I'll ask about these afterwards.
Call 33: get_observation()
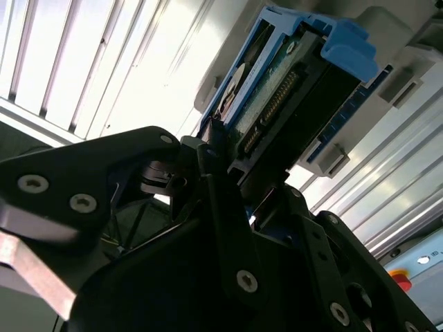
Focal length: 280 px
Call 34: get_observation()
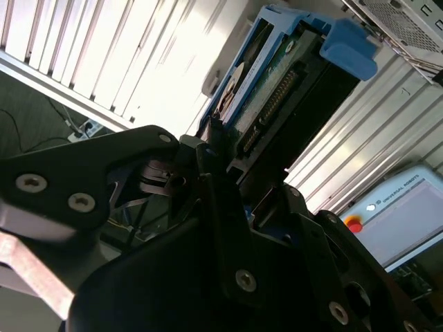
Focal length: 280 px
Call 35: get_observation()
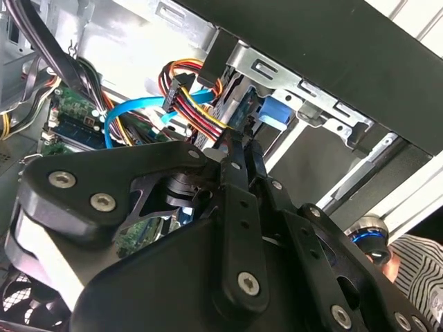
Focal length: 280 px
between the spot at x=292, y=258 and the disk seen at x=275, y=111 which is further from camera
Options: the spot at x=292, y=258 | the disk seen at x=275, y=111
the disk seen at x=275, y=111
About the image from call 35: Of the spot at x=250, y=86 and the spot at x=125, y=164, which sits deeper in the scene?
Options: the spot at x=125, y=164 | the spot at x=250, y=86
the spot at x=250, y=86
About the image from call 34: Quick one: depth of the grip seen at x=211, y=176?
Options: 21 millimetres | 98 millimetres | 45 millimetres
98 millimetres
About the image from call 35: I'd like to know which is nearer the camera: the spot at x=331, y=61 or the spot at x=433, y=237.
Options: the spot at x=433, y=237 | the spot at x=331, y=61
the spot at x=331, y=61
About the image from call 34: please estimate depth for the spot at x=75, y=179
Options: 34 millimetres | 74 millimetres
74 millimetres
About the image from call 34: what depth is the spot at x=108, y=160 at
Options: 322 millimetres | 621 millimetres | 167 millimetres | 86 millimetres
86 millimetres
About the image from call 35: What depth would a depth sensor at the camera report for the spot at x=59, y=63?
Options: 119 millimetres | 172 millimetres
172 millimetres
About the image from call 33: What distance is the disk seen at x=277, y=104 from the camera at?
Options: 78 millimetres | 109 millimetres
109 millimetres
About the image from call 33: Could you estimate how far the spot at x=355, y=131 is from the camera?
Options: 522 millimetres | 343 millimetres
343 millimetres
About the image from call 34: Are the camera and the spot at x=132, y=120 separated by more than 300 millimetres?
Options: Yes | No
Yes
